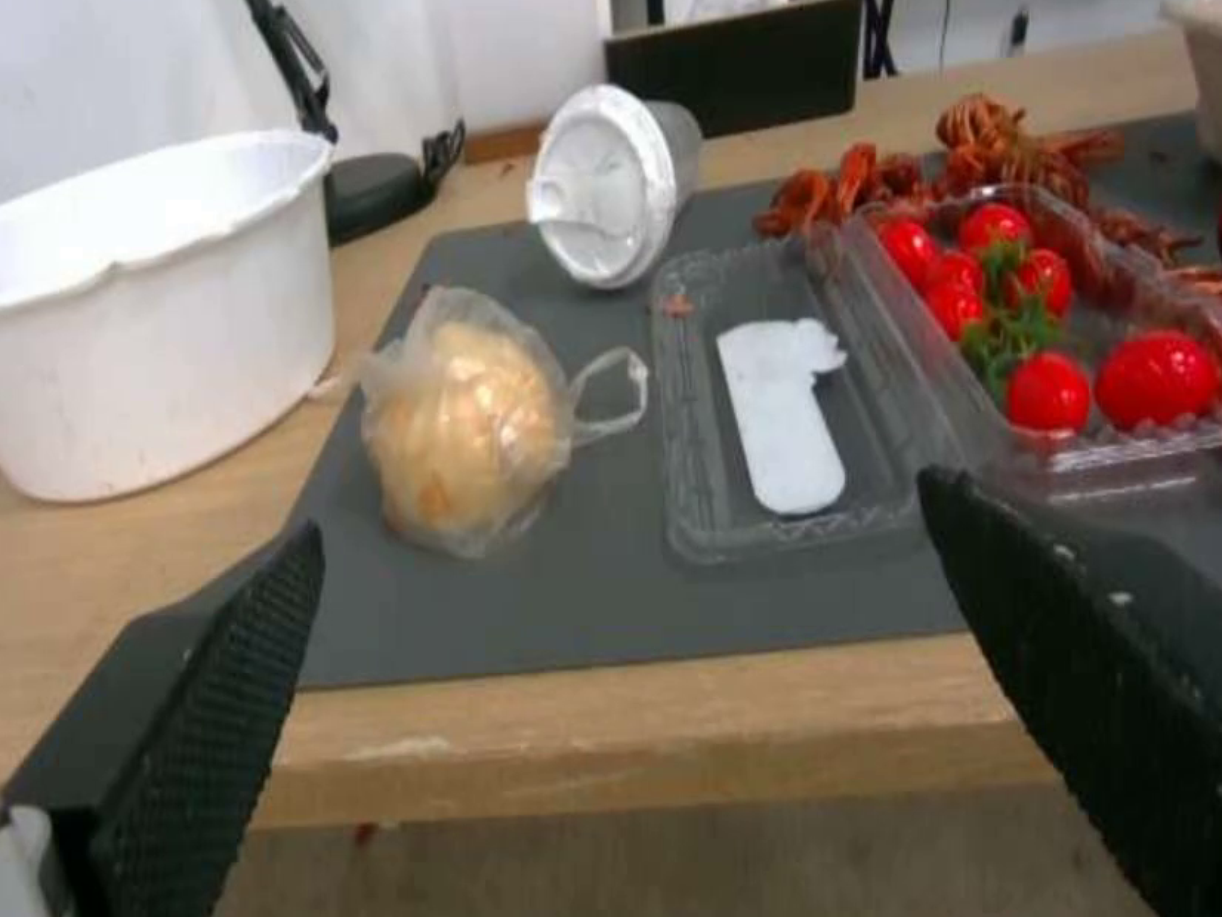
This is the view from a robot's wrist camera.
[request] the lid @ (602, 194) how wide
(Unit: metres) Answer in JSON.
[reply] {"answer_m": 0.087}
